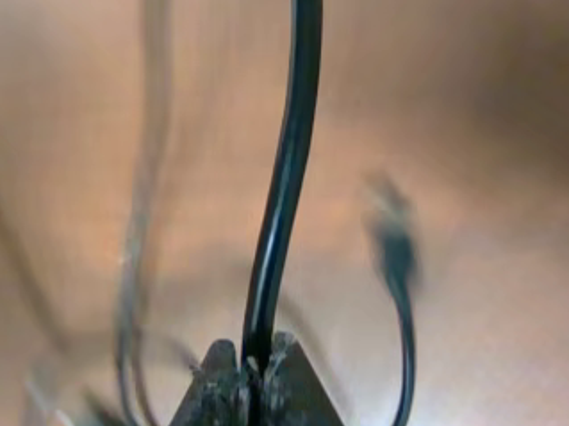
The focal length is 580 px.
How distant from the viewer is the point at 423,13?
0.857 ft

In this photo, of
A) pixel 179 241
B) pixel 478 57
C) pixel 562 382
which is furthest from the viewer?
pixel 179 241

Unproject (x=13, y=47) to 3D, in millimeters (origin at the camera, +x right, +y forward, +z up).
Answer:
(-156, 317, 95)

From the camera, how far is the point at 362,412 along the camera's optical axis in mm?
245

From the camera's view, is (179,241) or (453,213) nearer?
(453,213)

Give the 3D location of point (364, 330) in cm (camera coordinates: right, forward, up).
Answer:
(3.3, 24.9, -4.9)

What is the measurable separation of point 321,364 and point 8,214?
0.602ft

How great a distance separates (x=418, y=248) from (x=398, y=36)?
96 millimetres

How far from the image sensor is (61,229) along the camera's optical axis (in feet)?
0.959

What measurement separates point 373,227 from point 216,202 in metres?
0.074

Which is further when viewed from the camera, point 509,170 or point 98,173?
point 98,173

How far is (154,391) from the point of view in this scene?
26.8 centimetres

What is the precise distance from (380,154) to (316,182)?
0.031m

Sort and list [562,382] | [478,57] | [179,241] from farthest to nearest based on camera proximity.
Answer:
1. [179,241]
2. [478,57]
3. [562,382]

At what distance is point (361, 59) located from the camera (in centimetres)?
26.5

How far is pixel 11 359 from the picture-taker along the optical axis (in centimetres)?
29.0

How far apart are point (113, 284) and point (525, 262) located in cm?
18.5

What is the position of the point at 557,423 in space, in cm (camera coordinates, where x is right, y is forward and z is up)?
(10.2, 22.8, -7.9)

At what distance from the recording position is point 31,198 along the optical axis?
0.300 m

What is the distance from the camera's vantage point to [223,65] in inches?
11.11

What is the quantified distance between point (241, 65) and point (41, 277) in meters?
0.149

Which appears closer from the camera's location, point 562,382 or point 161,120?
point 562,382

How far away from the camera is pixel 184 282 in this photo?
272 millimetres
